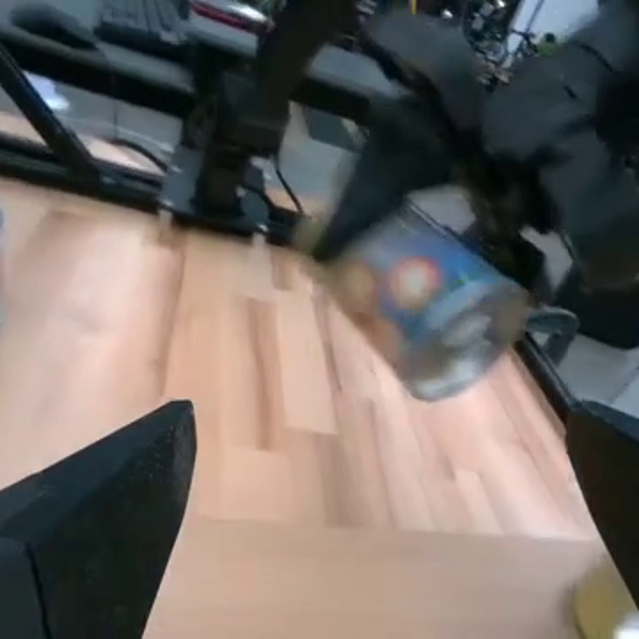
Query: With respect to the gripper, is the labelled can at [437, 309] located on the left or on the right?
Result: right
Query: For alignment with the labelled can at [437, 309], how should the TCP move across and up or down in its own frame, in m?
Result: 0.031 meters right, 0.021 meters down
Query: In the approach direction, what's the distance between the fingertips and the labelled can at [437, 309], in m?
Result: approx. 0.125 meters
